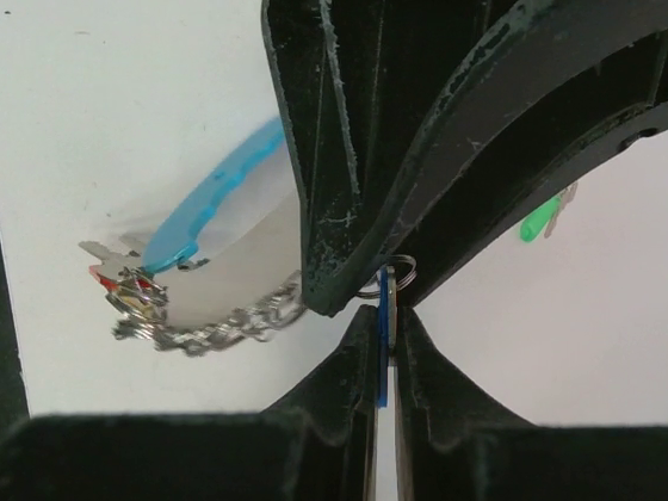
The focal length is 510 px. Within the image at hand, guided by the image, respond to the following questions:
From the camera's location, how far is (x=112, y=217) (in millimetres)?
262

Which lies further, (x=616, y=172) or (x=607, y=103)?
(x=616, y=172)

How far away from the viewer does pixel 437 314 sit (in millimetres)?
374

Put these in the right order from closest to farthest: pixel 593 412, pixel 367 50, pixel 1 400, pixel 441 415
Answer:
pixel 441 415, pixel 367 50, pixel 1 400, pixel 593 412

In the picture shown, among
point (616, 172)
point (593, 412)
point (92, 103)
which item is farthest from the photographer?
point (593, 412)

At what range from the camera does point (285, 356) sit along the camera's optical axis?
1.072 feet

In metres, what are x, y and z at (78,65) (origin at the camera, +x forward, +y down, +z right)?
(0.238, -0.081, -0.111)

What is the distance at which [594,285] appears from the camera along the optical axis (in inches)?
17.85

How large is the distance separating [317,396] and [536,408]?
1.460 feet

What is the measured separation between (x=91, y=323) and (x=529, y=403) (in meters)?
0.370

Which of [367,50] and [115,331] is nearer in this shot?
[367,50]

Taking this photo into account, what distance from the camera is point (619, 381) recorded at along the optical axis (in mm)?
521

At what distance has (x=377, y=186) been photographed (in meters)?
0.105

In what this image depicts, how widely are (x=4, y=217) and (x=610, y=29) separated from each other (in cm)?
25.4

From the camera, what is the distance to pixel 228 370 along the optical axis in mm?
312

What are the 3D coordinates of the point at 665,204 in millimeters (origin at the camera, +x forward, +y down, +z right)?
(470, -45, 327)

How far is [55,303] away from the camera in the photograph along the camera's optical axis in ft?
0.859

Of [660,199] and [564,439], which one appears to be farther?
[660,199]

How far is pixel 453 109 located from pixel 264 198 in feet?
0.727

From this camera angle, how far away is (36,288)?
25.6 centimetres

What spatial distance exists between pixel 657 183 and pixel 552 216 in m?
0.145

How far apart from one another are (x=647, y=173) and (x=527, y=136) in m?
0.424

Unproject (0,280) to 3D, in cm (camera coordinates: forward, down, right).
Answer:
(25.8, 1.4, -15.5)
